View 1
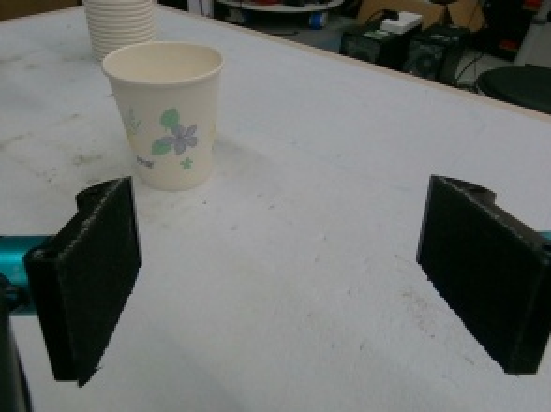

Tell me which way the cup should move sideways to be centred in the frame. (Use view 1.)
right
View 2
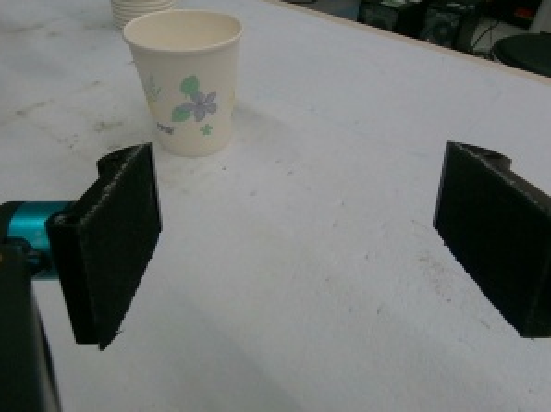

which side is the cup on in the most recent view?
left
